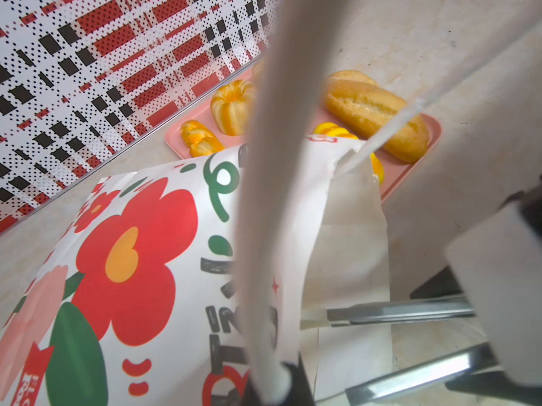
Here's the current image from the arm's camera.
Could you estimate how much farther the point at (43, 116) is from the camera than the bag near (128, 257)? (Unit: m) 0.308
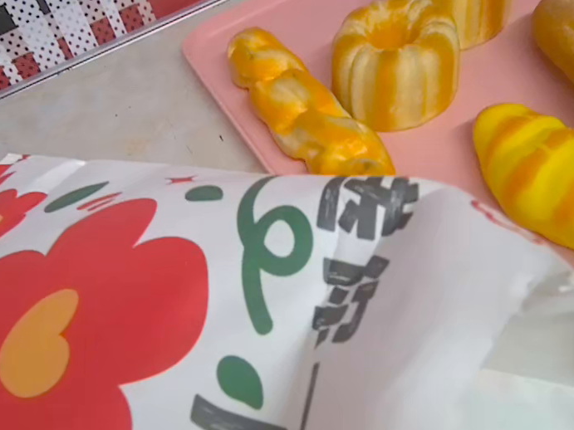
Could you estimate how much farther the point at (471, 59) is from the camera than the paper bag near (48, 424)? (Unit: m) 0.295
